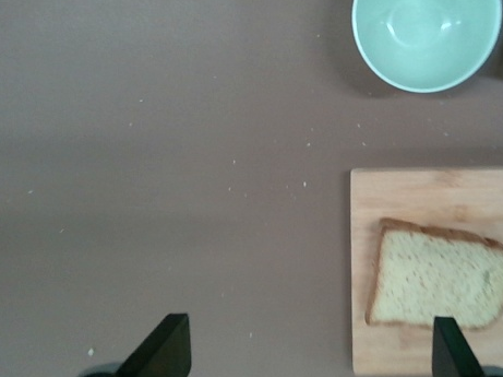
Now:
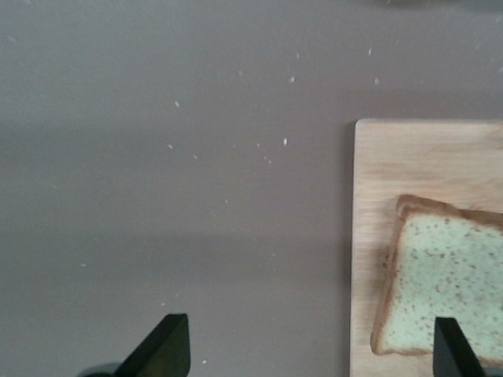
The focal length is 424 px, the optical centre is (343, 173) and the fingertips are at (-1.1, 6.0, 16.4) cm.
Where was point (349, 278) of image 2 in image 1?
[349, 273]
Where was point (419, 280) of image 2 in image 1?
[395, 274]
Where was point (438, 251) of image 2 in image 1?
[406, 255]
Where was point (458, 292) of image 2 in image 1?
[421, 281]
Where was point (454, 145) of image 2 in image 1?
[415, 185]
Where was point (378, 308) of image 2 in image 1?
[369, 294]
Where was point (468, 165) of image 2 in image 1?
[425, 197]
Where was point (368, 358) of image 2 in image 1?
[364, 329]
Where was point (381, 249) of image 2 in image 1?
[369, 254]
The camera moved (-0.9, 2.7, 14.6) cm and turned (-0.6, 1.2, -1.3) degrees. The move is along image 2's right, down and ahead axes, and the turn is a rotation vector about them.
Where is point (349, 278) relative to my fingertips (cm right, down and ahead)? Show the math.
Match in image 1: (349, 273)
Lens distortion: small, but there's too little parallax to triangulate reliably
Depth ≈ 31.3 cm
Right of the camera = (x - centre x) * depth / focal length = (349 - 343) * 31.3 / 424 = 0.4 cm
Down from the camera = (y - centre y) * depth / focal length = (278 - 173) * 31.3 / 424 = 7.8 cm
From the fingertips = (right, down, depth) - fingertips = (0.4, 7.8, 31.3) - (-1.1, 6.0, 16.4) = (1.5, 1.8, 14.9) cm
Between the fingers? no
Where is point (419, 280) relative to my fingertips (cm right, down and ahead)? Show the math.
Match in image 1: (395, 274)
Lens distortion: small
Corrected for the turn = (395, 274) rotated by (0.6, -1.2, 1.3) degrees = (384, 270)
Shift in x = 384 - 419 = -35 px
Pixels from centre = 384 - 343 = 41 px
Depth = (focal length * move right - pixels from centre * move ahead) / shift = (424 * (-0.9) - 41 * 14.6) / (-35) = (-381.6 - 598.6) / (-35) = -980.2 / (-35) = 28.0 cm
Right of the camera = (x - centre x) * depth / focal length = (419 - 343) * 28.0 / 424 = 5.0 cm
Down from the camera = (y - centre y) * depth / focal length = (280 - 173) * 28.0 / 424 = 7.1 cm
From the fingertips = (right, down, depth) - fingertips = (5.0, 7.1, 28.0) - (-1.1, 6.0, 16.4) = (6.1, 1.1, 11.6) cm
Between the fingers? no
